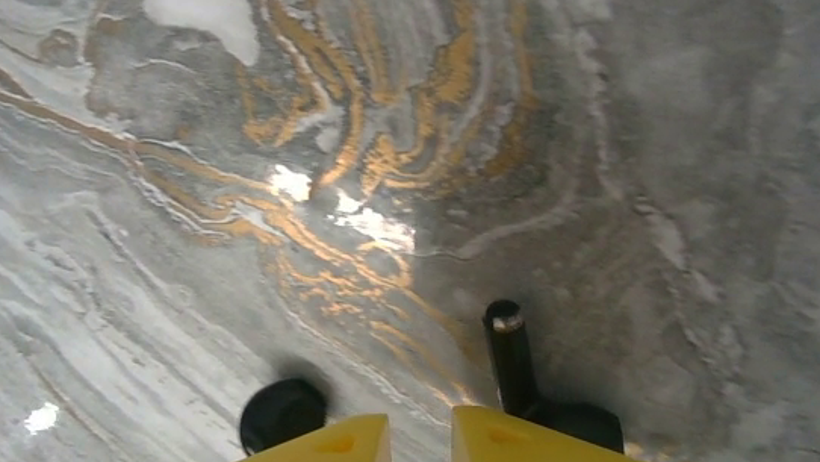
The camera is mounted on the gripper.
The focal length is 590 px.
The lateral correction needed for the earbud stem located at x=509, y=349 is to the right.
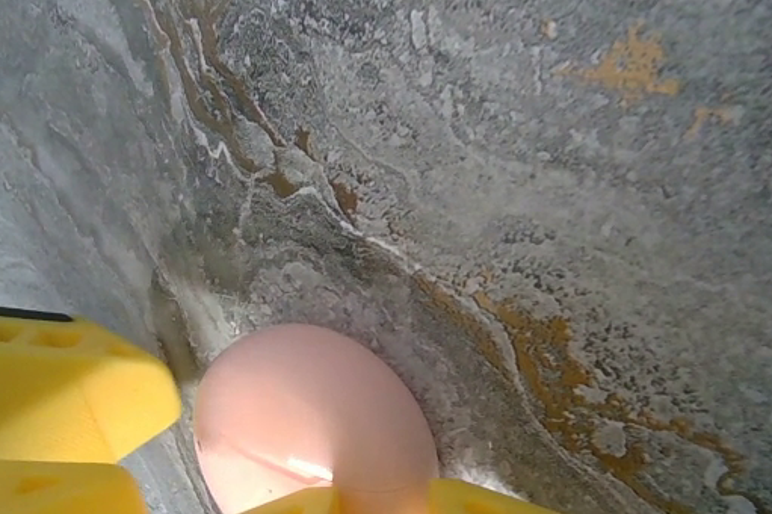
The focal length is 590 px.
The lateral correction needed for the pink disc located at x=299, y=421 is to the left.
